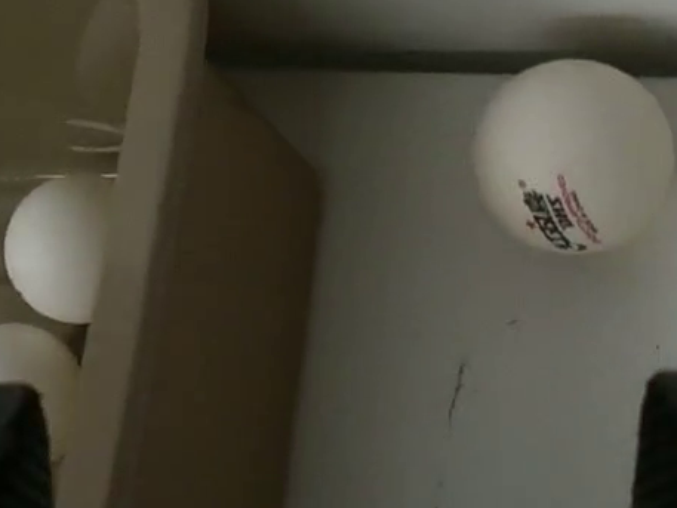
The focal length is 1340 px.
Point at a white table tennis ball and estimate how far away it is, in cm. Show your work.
Location: (571, 131)
Edge pixels: (473, 156), (673, 156)
Apparent size = 673 − 473 = 200 px
Real size ≈ 3.9 cm
Distance = focal length × real size ÷ apparent size = 1340 × 3.9 ÷ 200 = 26.1 cm
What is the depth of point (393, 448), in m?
0.305
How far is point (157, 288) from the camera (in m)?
0.244
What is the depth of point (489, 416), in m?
0.292
